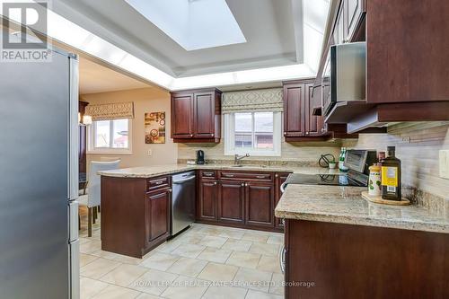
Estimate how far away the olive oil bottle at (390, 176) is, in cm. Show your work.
Edge pixels: (390, 145), (391, 200)
Actual span ~ 29.9 cm
Apparent span = sqrt((391 - 390)**2 + (200 - 145)**2) = 55 px
Focal length ~ 230 px
Depth = focal length * actual span / apparent span = 230 * 29.9 / 55 = 125.0 cm
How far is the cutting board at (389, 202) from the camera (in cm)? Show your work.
Edge pixels: (361, 195), (410, 204)
Actual span ~ 26.6 cm
Apparent span = sqrt((410 - 361)**2 + (204 - 195)**2) = 50 px
Depth = focal length * actual span / apparent span = 230 * 26.6 / 50 = 122.4 cm
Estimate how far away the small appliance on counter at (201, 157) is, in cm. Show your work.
Edge pixels: (200, 149), (200, 164)
Actual span ~ 26.9 cm
Apparent span = 164 - 149 = 15 px
Depth = focal length * actual span / apparent span = 230 * 26.9 / 15 = 412.5 cm
